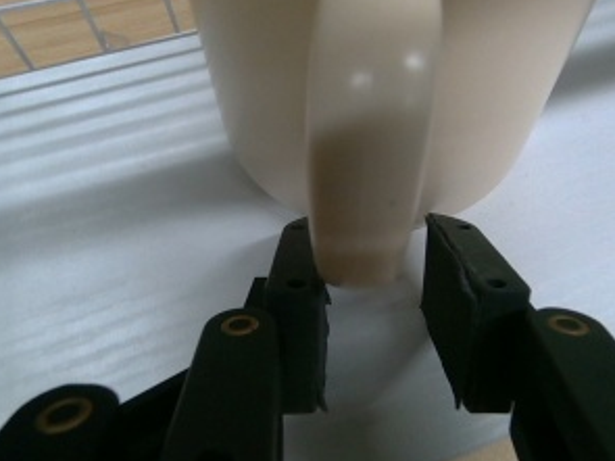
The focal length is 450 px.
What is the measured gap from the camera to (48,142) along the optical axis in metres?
0.141

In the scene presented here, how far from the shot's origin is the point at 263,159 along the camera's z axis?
9.2 cm

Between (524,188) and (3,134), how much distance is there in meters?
0.157

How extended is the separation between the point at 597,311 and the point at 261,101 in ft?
0.312

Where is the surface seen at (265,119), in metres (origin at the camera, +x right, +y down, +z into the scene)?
(-0.007, -0.019, 0.079)

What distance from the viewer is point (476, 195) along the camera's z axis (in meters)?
0.105

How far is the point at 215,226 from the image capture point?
12.4 cm

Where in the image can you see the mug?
(380, 71)

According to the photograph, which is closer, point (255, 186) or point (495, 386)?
point (495, 386)

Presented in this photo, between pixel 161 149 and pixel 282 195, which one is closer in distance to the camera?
pixel 282 195

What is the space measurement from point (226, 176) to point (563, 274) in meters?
0.095

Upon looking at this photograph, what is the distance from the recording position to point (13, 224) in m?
0.128

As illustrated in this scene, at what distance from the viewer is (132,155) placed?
13.7 centimetres

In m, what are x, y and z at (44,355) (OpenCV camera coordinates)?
(-0.062, 0.030, 0.111)

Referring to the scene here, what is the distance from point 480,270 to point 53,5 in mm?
206

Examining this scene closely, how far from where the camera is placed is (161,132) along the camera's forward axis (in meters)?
0.140

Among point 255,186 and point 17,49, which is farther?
point 17,49

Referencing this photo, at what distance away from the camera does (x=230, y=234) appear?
12.3 centimetres
